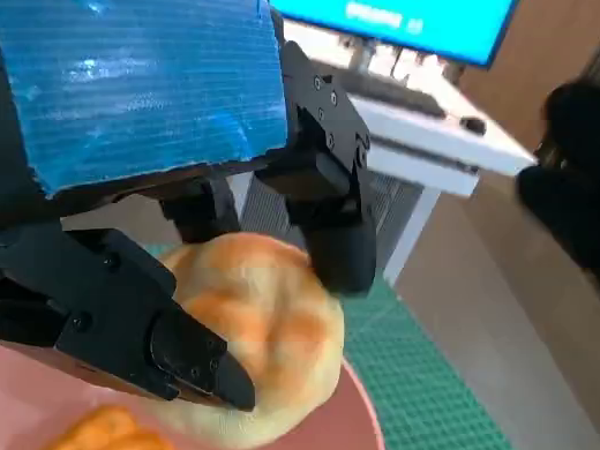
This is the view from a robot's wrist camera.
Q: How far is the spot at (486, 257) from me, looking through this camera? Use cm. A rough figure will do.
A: About 214 cm.
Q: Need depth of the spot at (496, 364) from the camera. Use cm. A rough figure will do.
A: It's about 150 cm away.
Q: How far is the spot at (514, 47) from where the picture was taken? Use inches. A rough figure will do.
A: 117 in, roughly.
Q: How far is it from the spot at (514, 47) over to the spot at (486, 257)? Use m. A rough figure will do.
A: Around 1.65 m, point to point.
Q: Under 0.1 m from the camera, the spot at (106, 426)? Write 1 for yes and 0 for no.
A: 0
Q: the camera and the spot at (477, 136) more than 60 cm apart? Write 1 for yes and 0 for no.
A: 1
